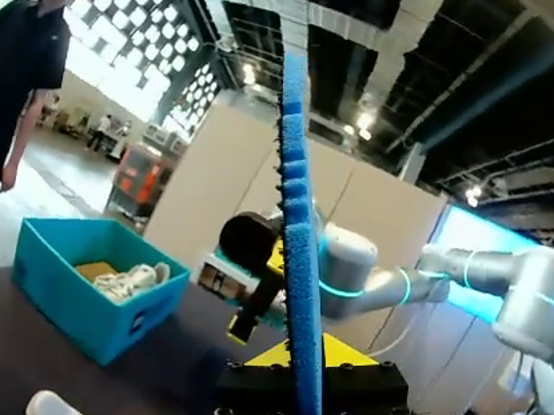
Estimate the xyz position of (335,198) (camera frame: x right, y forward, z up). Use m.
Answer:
(0.481, 2.291, 0.079)

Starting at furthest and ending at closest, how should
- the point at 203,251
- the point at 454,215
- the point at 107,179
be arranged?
the point at 107,179 → the point at 203,251 → the point at 454,215

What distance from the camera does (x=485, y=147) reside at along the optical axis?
530.5 cm

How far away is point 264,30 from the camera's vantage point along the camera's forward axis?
648.7 cm

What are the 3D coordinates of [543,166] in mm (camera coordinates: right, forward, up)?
(5996, 4224, 1125)

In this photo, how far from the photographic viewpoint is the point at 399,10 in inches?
143.11

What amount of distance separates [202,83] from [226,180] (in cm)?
713.8

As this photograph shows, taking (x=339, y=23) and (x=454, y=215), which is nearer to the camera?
(x=454, y=215)

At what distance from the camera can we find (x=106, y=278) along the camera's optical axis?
50.2 centimetres

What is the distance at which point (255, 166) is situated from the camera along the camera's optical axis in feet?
8.509

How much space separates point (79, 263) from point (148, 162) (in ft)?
12.055

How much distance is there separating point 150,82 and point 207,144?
245.92 inches

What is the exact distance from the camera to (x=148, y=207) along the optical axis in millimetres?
4123

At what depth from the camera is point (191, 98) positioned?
8.168 m

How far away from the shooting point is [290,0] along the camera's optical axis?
461.3 centimetres

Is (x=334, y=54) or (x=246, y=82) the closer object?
(x=334, y=54)

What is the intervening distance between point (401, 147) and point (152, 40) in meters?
7.972

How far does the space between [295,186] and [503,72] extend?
5.719 metres

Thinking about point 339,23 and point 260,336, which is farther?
point 339,23

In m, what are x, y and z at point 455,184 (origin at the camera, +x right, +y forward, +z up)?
(5.145, 7.003, 0.751)

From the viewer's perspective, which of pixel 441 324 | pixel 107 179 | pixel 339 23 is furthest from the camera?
pixel 107 179

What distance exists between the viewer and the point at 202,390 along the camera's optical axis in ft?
1.515

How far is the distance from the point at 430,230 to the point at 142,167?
3.871 meters
